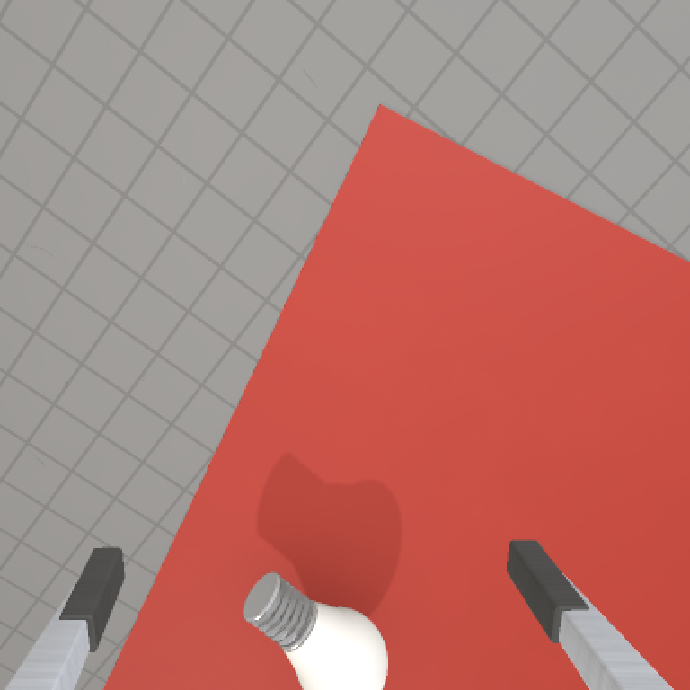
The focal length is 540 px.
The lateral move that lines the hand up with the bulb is 1.1cm to the right.
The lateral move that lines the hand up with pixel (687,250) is 17.3cm to the right.
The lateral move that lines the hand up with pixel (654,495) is 18.1cm to the right.
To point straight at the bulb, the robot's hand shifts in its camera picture down.
